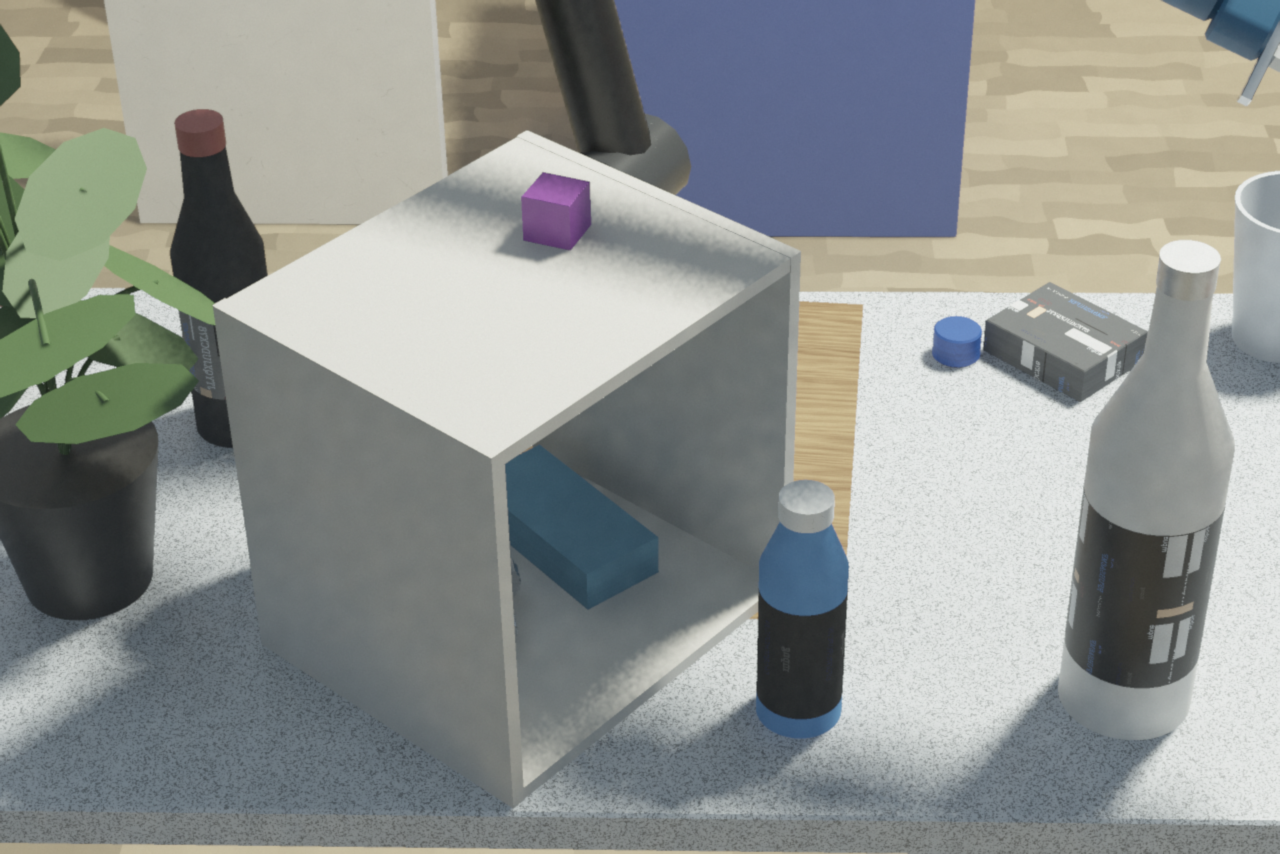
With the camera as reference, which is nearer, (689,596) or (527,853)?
(689,596)

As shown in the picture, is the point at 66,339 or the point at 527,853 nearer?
the point at 66,339

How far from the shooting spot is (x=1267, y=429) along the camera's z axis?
61.86 inches

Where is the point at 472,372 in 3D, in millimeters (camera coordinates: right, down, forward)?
(-86, -28, 1214)

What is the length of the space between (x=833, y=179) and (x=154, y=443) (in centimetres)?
186.9

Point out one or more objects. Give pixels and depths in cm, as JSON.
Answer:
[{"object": "bottle", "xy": [1150, 520], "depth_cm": 124.4}, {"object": "cylinder", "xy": [957, 341], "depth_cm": 161.9}]

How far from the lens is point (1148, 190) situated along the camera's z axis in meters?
3.307

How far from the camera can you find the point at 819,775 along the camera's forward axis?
1319 millimetres

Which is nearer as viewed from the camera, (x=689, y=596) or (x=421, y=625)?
(x=421, y=625)

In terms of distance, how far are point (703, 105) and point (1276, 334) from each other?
5.138 feet

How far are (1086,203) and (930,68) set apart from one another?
366 millimetres

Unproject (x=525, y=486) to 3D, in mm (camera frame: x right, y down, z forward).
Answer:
(-71, 37, 1472)

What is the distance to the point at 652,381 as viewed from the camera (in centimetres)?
143.0

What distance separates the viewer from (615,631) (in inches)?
55.29

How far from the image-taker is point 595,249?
1.307 metres

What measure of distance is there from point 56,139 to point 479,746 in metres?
2.374

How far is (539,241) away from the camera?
1.311 metres

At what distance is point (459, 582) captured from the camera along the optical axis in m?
1.229
